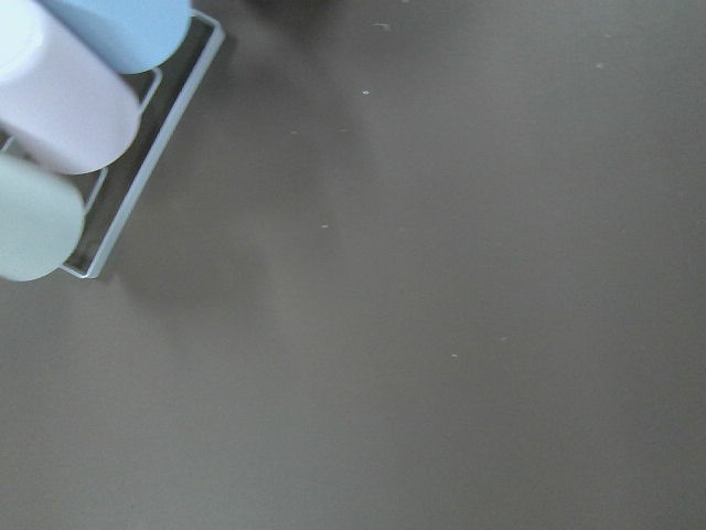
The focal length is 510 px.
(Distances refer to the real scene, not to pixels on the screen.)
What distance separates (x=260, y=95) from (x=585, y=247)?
0.905ft

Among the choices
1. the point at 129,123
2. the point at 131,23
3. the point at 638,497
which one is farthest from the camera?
the point at 638,497

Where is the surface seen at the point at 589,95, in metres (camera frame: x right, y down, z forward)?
(0.180, -0.132, 0.392)

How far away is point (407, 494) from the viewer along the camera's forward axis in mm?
387

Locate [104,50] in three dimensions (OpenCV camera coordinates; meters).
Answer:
(-0.146, -0.128, 0.300)

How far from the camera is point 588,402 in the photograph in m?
0.38

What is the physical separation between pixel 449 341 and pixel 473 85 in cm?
19.8

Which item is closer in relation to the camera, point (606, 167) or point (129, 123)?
point (129, 123)

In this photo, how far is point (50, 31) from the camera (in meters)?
0.25

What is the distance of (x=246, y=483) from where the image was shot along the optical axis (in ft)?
1.29

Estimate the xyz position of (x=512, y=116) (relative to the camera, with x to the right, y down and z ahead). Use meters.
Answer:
(0.122, -0.116, 0.394)

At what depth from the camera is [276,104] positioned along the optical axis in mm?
403

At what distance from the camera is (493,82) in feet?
1.30

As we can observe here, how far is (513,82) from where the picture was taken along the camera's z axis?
39.5 centimetres

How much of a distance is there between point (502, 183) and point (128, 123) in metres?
0.27

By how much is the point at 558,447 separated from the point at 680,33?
329 mm

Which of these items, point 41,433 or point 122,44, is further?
point 41,433

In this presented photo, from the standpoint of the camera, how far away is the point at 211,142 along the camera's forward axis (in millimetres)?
404

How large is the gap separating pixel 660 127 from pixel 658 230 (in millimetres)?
78

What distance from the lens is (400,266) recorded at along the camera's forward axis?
0.39 m

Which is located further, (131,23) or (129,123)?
(129,123)

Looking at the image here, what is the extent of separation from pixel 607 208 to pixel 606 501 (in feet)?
0.72

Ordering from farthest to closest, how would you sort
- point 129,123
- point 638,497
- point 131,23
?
point 638,497 → point 129,123 → point 131,23
